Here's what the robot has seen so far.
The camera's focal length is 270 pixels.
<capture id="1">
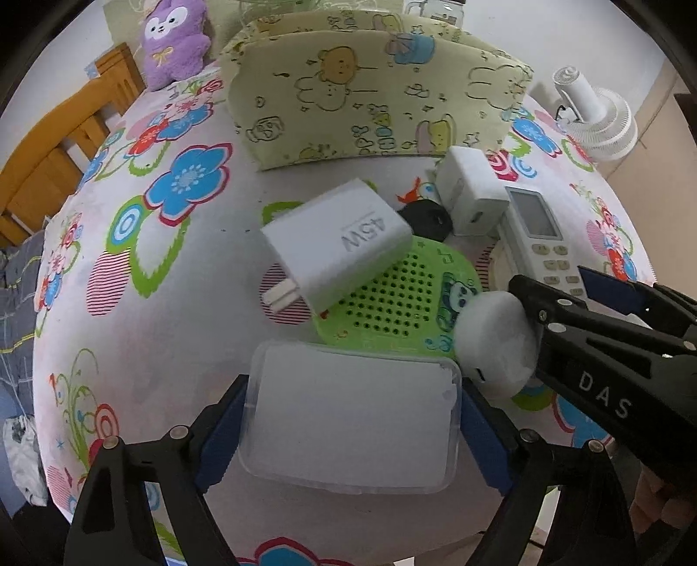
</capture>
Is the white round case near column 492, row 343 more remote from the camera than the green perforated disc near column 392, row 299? No
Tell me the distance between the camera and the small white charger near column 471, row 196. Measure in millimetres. Around 128 millimeters
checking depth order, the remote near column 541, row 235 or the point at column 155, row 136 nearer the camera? The remote near column 541, row 235
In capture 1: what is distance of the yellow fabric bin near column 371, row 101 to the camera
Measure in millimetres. Around 124 millimeters
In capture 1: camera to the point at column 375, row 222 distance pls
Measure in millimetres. Around 115 millimeters
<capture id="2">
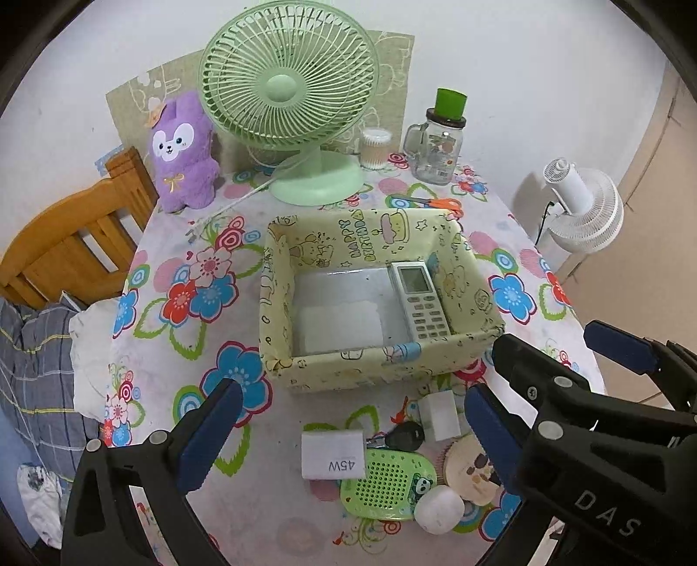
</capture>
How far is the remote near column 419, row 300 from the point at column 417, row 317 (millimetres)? Around 22 millimeters
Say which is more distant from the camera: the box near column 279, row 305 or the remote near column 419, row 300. The remote
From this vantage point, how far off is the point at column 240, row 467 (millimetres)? Around 218 millimeters
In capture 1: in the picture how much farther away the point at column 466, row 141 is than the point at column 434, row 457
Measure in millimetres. Around 72 millimeters
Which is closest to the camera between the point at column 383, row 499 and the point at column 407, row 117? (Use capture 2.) The point at column 383, row 499
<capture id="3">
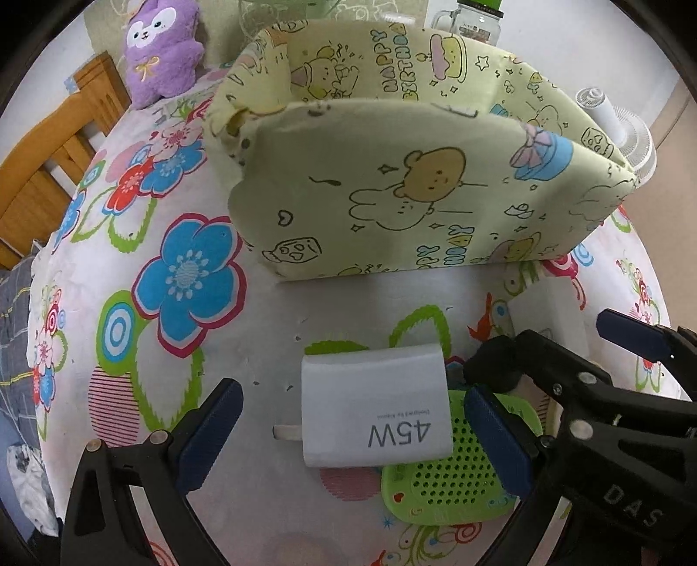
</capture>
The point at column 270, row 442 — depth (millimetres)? Around 114 millimeters
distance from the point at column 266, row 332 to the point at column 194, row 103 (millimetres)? Around 320 millimeters
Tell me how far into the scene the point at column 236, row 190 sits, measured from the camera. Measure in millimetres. Around 64 millimeters
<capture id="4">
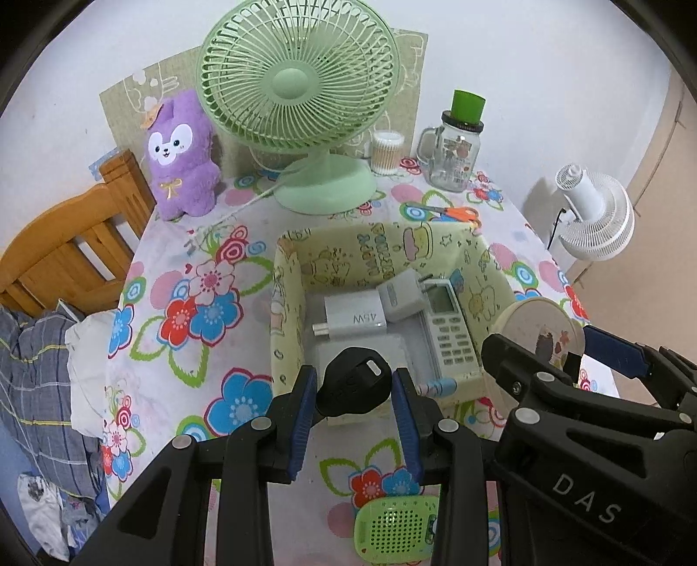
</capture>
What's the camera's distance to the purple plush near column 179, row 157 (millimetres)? Around 307 millimeters
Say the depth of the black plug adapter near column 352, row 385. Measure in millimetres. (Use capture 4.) Around 121 millimeters
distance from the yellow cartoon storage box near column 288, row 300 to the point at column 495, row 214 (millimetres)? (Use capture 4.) Around 402 millimeters
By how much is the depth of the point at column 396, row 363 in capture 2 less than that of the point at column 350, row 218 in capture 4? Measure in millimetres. 186 millimeters
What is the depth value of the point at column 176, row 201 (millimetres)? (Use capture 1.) Around 164 millimeters
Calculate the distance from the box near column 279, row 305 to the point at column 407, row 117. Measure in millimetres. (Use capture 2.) Around 500 millimeters
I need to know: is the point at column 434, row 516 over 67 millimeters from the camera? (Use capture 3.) Yes
